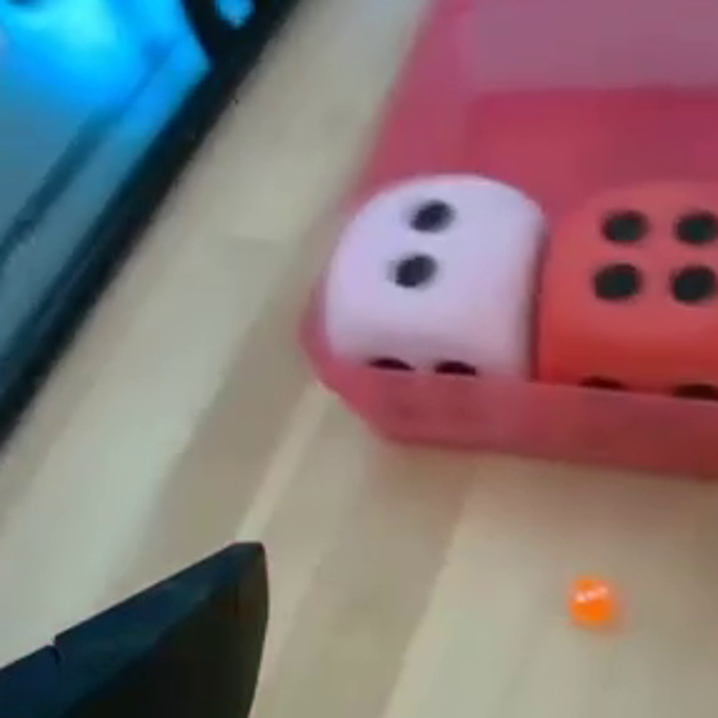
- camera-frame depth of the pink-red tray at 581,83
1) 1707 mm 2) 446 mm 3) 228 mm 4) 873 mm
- 2
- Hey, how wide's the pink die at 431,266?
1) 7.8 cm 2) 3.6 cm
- 1
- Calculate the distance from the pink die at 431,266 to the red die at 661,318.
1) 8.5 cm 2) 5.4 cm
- 1
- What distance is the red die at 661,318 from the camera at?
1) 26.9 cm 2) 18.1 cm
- 1
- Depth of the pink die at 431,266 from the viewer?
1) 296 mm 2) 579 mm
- 1
